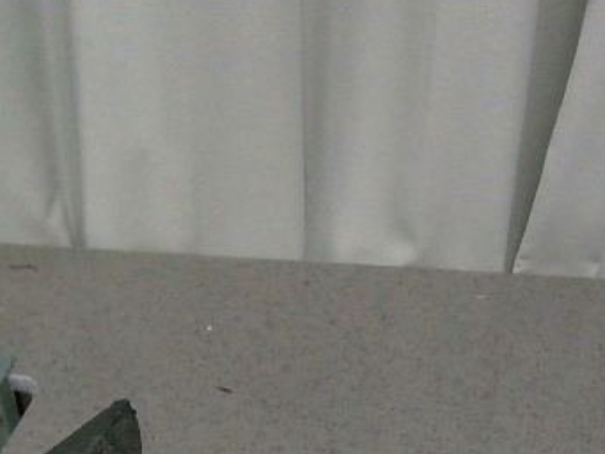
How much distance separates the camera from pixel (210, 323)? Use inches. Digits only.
22.9
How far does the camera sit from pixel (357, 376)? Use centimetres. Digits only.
52.4
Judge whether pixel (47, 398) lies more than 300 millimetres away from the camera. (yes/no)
yes
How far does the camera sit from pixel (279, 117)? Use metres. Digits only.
0.603
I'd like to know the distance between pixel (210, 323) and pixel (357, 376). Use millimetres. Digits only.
134
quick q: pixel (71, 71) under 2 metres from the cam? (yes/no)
yes
